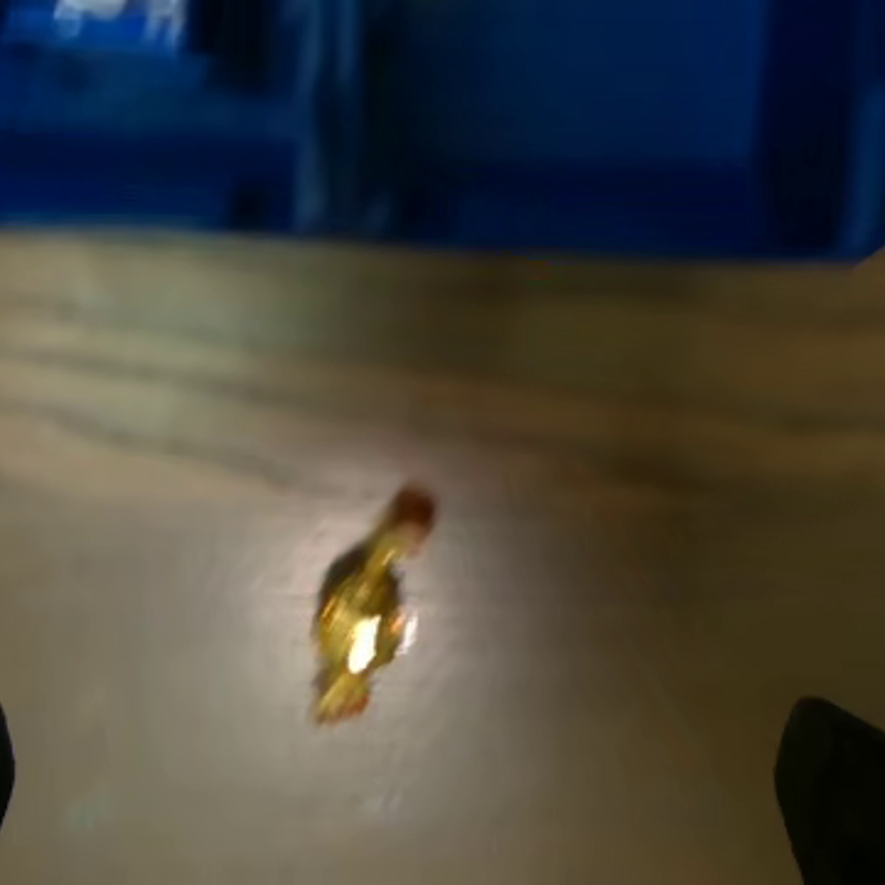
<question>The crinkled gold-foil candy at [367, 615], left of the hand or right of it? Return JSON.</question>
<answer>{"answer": "left"}</answer>
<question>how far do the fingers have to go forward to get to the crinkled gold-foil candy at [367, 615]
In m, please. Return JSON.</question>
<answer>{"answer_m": 0.080}</answer>
